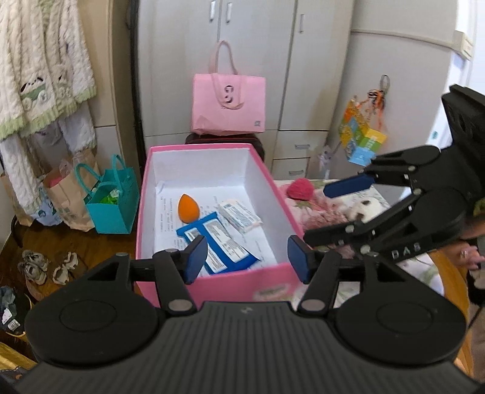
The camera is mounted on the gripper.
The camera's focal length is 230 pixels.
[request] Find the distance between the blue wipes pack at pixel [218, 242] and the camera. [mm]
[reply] 363 mm from the camera.
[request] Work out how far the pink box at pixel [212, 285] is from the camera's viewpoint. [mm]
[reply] Approximately 226 mm.
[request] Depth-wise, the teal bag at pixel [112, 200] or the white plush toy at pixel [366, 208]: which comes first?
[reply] Should be the white plush toy.
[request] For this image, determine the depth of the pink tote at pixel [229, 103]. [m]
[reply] Estimated at 0.927 m.
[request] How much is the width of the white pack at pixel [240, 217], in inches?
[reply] The white pack at pixel [240, 217]: about 1.7 in.
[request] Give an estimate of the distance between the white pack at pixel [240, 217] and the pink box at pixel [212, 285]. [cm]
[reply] ~19.4 cm
